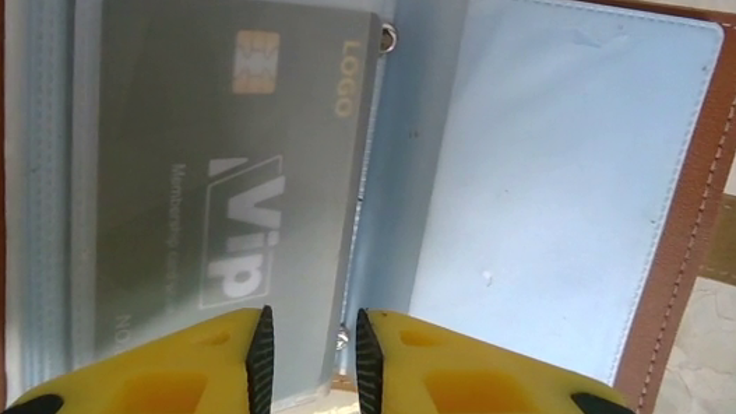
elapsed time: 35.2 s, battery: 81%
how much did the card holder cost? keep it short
can't tell from the photo

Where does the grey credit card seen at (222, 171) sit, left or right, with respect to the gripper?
Left!

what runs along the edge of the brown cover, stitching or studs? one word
stitching

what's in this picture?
a gripper with yellow fingers is over an open brown card holder with clear plastic sleeves, one of them holding a grey card.

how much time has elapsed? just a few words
35.2 s

